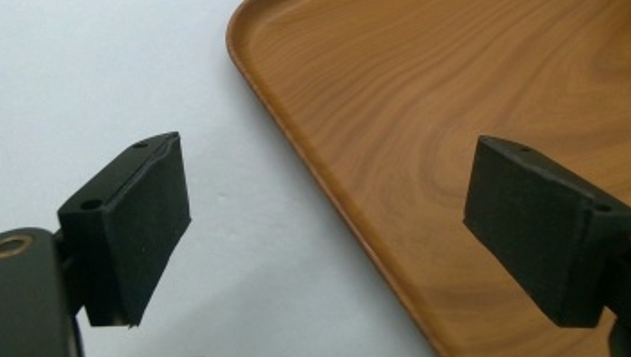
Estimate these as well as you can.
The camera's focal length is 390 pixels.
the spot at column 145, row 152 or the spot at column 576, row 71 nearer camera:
The spot at column 145, row 152
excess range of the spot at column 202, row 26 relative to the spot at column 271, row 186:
4 cm
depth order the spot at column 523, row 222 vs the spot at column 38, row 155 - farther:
The spot at column 38, row 155
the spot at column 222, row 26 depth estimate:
20 cm
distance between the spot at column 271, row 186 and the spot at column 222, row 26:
10 cm
